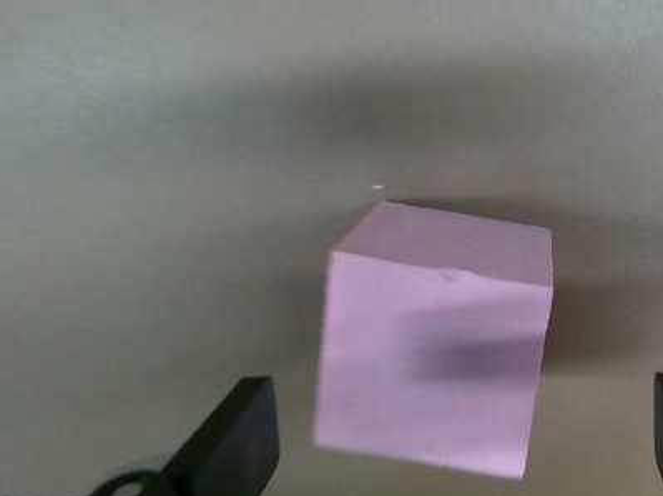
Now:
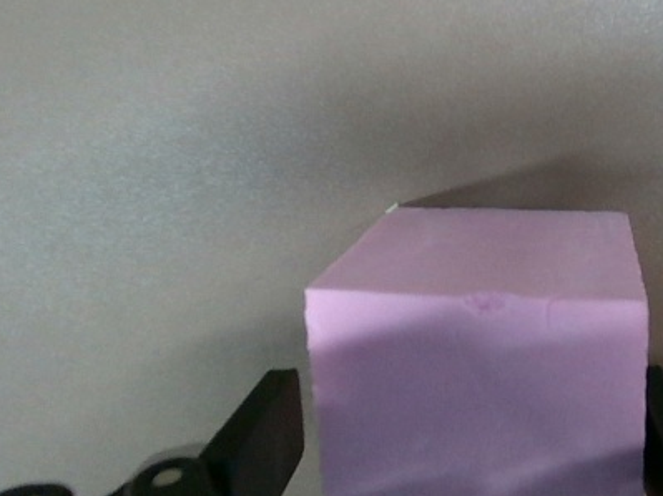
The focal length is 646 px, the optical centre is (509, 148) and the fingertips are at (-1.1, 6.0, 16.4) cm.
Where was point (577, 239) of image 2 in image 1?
[513, 242]
